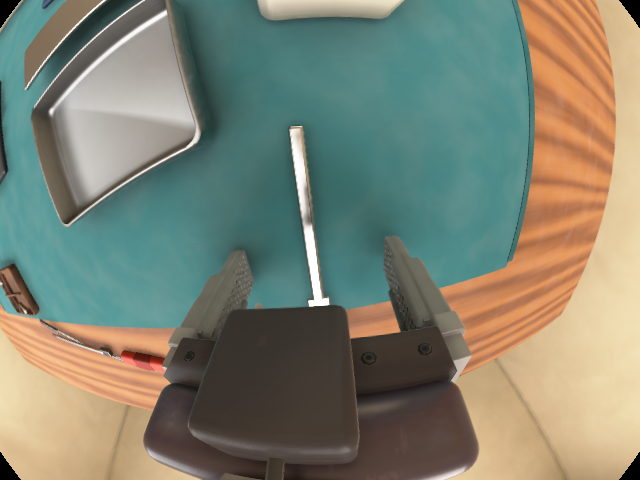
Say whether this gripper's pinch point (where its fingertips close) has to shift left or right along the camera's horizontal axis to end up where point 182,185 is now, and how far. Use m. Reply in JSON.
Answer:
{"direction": "left", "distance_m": 0.087}

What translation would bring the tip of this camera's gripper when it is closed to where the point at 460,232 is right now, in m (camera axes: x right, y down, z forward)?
(0.124, -0.021, 0.015)

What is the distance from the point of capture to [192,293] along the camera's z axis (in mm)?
168

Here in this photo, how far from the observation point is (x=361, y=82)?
116mm

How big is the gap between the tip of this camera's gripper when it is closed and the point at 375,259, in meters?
0.049

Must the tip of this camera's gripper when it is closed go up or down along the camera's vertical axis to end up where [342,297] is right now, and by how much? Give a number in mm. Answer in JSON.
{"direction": "down", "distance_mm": 33}

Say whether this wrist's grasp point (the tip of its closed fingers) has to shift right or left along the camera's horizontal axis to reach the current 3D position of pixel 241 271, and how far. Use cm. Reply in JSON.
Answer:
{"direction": "left", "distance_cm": 4.8}

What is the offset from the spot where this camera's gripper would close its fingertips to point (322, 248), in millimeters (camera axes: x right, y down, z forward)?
(5, -8, 6)

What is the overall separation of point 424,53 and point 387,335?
0.167m

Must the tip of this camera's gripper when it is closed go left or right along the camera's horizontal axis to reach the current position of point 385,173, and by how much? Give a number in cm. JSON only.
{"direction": "right", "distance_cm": 4.7}

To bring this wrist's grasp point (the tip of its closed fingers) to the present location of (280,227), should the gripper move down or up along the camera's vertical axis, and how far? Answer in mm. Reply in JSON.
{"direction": "up", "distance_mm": 23}

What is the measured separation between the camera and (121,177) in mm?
116

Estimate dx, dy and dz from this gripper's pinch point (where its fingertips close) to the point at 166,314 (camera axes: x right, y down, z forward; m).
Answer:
(-0.141, 0.056, 0.018)

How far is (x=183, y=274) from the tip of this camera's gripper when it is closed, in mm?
105

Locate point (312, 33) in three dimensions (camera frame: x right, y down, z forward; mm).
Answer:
(-4, -122, 98)

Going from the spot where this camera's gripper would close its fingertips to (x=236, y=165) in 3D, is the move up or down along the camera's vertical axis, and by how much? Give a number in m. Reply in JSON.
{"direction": "up", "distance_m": 0.060}

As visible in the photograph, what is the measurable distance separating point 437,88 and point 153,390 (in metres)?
0.521

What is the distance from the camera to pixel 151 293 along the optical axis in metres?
0.164

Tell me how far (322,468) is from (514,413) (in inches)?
96.42

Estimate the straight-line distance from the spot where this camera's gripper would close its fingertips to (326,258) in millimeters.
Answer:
13
